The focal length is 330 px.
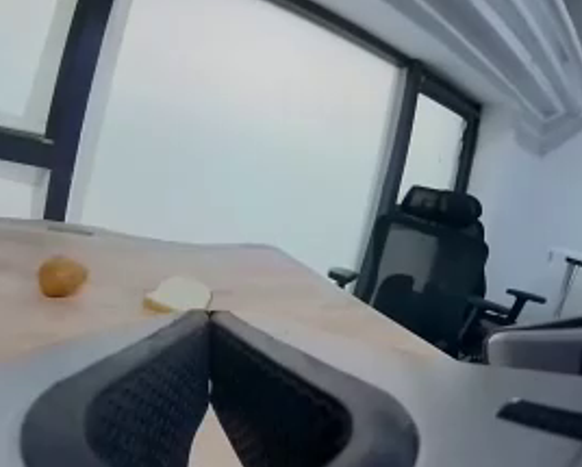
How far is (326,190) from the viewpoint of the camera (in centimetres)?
172.3

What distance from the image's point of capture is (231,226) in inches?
57.29

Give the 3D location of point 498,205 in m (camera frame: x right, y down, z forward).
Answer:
(1.512, -0.142, 2.332)

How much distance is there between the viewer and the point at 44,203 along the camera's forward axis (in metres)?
0.895

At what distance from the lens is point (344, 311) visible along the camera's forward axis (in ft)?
2.635

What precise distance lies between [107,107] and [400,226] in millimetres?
1438

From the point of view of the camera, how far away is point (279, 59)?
1.328 meters

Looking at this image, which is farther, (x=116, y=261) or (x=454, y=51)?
(x=454, y=51)

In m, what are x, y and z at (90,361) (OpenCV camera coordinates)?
(-0.044, 0.032, 0.067)

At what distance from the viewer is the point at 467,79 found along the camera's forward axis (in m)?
1.859

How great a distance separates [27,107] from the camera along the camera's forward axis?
31.99 inches

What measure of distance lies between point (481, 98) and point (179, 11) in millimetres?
2166

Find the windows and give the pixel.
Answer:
[226, 122]

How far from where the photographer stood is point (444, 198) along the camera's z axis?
160.0 centimetres

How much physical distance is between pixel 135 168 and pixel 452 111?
211.4cm

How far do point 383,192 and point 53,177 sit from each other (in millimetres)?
1671

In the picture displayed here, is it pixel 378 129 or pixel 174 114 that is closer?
pixel 174 114

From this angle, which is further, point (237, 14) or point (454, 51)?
point (454, 51)
